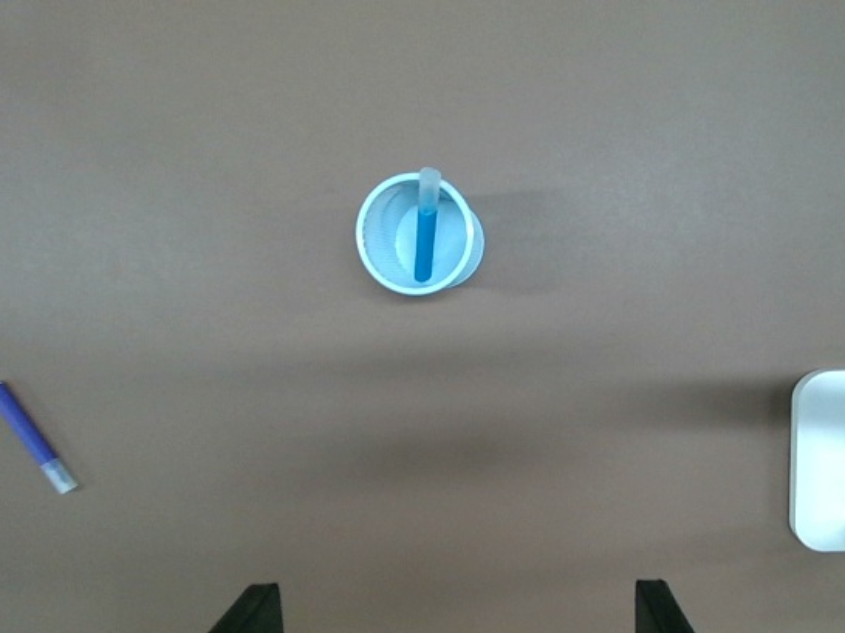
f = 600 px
tool tip to the light blue cup (millimetres):
390
